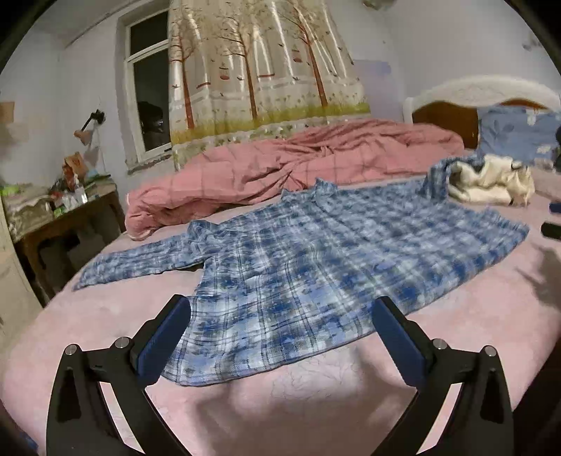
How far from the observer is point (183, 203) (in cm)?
67.7

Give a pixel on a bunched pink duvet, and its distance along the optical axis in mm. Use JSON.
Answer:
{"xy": [298, 165], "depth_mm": 822}

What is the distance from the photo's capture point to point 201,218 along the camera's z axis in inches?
28.71

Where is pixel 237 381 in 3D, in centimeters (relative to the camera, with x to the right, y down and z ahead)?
(-3.5, 12.2, 14.9)

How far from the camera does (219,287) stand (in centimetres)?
30.1

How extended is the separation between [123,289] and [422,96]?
1911 mm

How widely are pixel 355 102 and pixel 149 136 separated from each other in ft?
5.05

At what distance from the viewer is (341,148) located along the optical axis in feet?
2.81

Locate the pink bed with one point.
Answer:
(88, 316)

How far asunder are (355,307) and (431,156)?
3.005ft

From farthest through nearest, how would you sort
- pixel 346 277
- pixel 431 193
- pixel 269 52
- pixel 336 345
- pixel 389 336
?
pixel 269 52, pixel 431 193, pixel 346 277, pixel 336 345, pixel 389 336

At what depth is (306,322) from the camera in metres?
0.19

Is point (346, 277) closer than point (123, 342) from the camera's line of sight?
No

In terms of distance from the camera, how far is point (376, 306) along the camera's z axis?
0.10m

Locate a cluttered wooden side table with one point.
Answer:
(60, 218)

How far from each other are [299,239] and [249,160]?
0.50 metres

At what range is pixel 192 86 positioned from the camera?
1007mm

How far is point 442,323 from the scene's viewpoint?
148 millimetres

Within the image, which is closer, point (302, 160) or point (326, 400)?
point (326, 400)

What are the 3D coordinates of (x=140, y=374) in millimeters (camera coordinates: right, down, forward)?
(-49, 49, 53)
